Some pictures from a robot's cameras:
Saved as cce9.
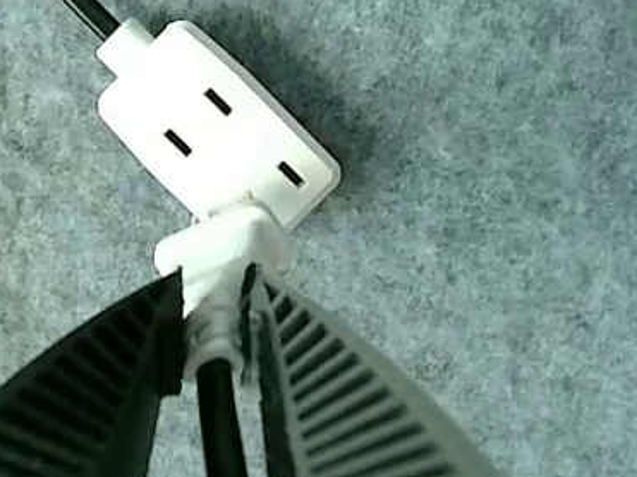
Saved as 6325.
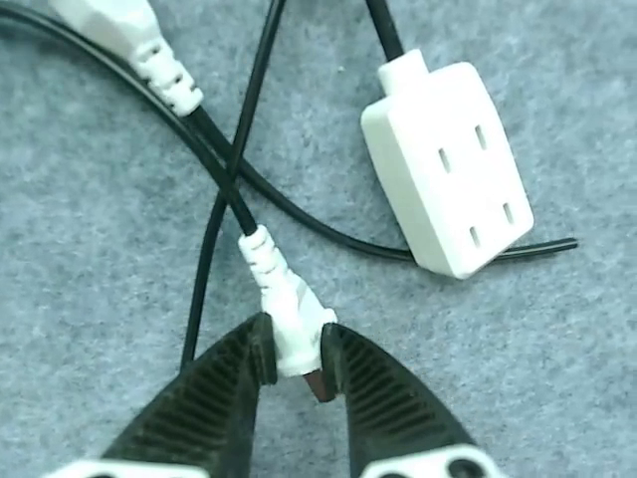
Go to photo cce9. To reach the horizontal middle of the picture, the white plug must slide right.
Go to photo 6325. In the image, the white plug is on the right.
